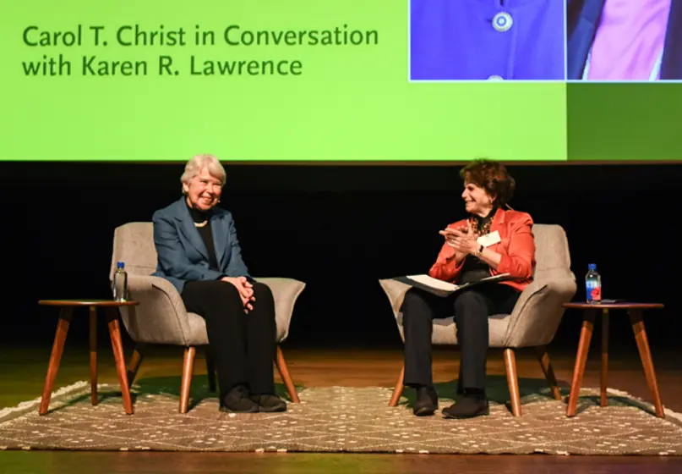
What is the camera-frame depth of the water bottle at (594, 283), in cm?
368.4
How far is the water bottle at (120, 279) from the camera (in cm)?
373.0
